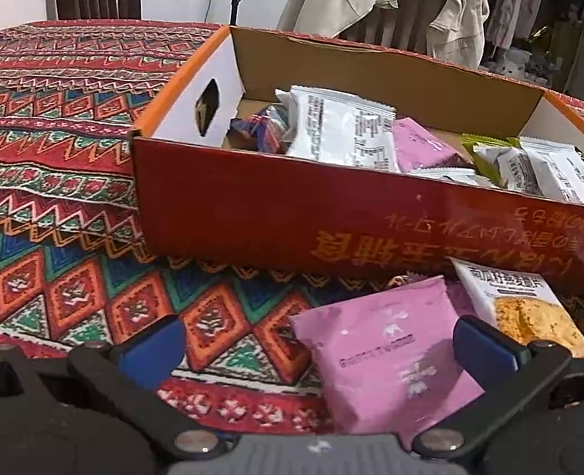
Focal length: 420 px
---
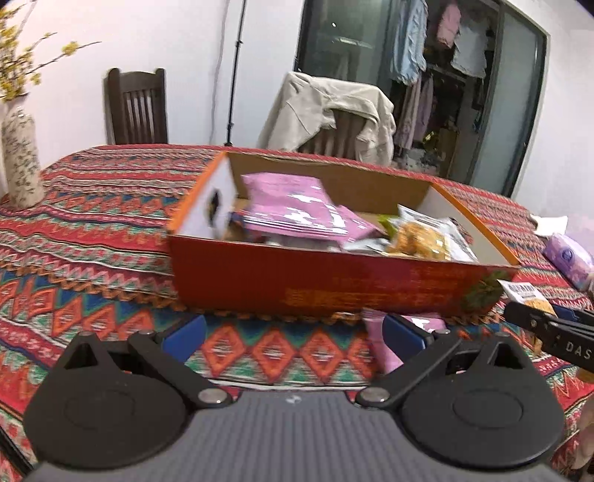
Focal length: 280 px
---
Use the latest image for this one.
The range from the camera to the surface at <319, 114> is 107.7 cm.
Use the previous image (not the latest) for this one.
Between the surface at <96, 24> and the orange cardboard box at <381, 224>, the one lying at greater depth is the surface at <96, 24>.
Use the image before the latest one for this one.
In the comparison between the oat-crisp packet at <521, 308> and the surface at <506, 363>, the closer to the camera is the surface at <506, 363>.
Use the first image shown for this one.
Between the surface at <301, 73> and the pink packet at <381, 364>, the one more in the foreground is the pink packet at <381, 364>.
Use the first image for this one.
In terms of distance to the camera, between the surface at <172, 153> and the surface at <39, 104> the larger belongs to the surface at <39, 104>.
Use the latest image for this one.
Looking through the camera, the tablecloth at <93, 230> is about 28.0 cm away.
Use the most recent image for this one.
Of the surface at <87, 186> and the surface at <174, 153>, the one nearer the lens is the surface at <87, 186>.
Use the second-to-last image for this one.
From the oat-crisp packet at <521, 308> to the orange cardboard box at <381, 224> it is 7.7 cm.
